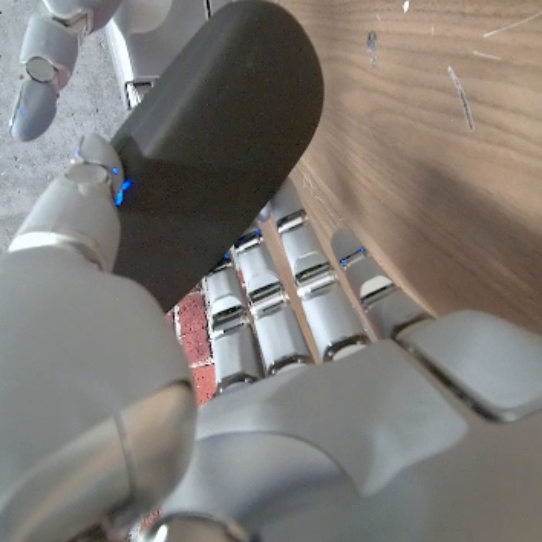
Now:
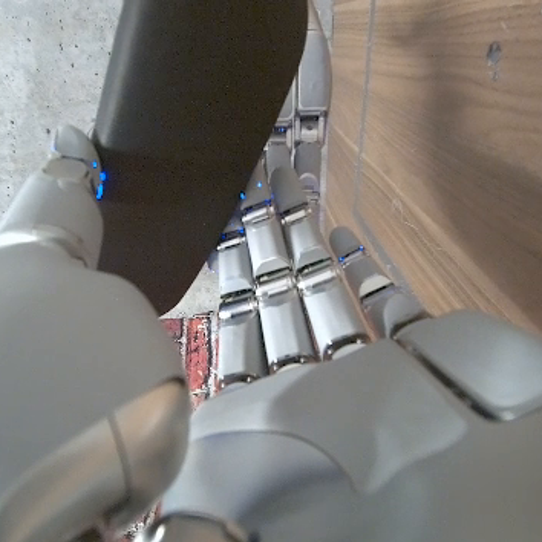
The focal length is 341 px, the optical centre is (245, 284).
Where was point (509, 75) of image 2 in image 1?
[383, 63]
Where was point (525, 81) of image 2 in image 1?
[394, 70]
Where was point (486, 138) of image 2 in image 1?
[369, 119]
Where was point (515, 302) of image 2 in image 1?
[394, 262]
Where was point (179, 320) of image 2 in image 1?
hidden
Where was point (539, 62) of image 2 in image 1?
[403, 53]
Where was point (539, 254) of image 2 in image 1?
[408, 221]
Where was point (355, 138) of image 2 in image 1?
hidden
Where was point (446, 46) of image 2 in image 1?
[337, 31]
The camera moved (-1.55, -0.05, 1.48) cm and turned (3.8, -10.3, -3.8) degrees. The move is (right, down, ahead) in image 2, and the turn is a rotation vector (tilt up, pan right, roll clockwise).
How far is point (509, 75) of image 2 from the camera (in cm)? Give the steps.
In image 1: (383, 63)
Lens distortion: small, but non-square pixels can throw off triangulation
Estimated depth ≈ 20.7 cm
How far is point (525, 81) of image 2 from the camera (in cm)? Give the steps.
In image 1: (394, 70)
Lens distortion: small, but non-square pixels can throw off triangulation
Estimated depth ≈ 19.5 cm
